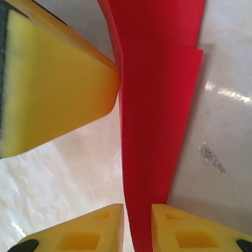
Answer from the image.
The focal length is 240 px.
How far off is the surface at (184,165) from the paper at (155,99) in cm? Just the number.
3
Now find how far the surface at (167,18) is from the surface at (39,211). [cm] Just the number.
14
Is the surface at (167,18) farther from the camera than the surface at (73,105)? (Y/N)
Y
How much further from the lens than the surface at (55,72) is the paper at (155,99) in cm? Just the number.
3
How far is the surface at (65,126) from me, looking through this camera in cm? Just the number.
7
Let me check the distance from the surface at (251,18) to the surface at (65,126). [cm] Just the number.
7
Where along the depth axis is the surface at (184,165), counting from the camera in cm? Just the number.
9
